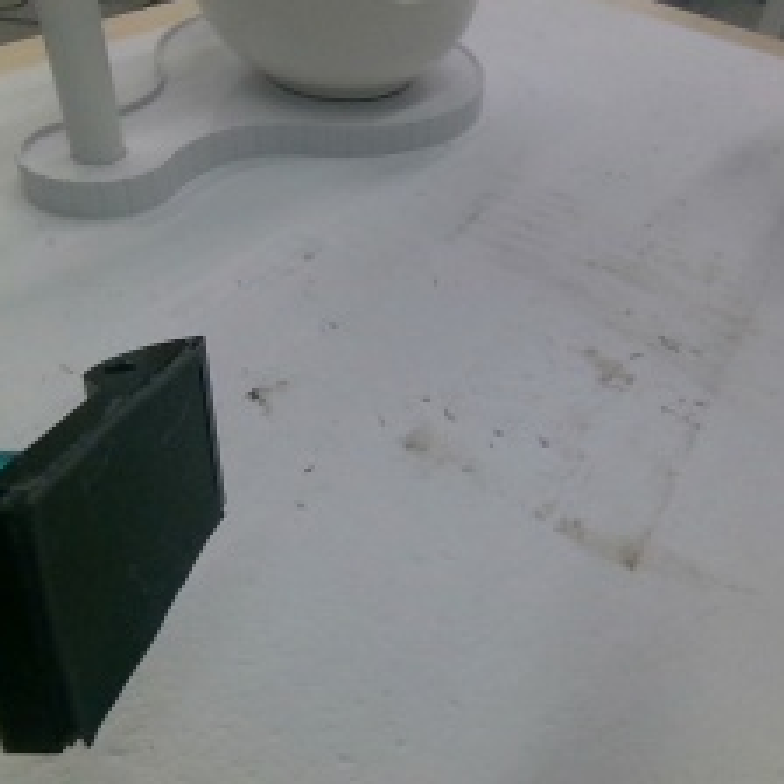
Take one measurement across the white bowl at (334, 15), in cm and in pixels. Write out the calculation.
Real size ≈ 11.3 cm
Edge pixels: (211, 21), (467, 21)
Size in pixels = 467 - 211 = 256 px
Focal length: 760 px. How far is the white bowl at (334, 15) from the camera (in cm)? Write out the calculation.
Distance = focal length × real size / size in pixels = 760 × 11.3 / 256 = 33.5 cm
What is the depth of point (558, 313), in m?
0.285
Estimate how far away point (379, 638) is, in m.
0.178
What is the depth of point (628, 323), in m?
0.286
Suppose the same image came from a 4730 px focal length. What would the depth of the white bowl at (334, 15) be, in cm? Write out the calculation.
Distance = focal length × real size / size in pixels = 4730 × 11.3 / 256 = 208.8 cm
